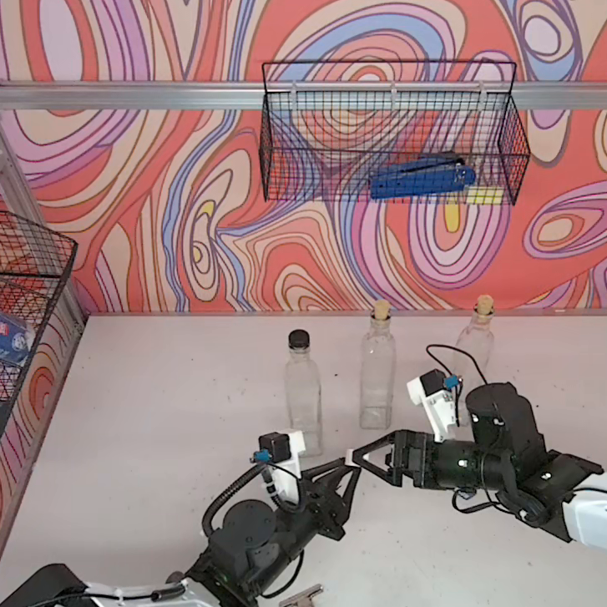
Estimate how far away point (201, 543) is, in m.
0.643
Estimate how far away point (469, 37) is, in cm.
87.8
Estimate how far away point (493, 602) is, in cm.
87.7
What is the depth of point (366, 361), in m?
0.946
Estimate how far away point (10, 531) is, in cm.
93.6
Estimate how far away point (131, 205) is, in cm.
107.1
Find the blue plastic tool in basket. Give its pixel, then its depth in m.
(442, 176), 0.916 m
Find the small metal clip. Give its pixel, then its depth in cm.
(303, 600), 87.0 cm
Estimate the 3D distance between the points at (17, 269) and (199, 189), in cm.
33.1
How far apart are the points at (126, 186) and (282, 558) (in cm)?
70.1
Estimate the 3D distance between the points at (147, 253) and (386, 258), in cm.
45.4
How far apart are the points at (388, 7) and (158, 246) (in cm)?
57.3
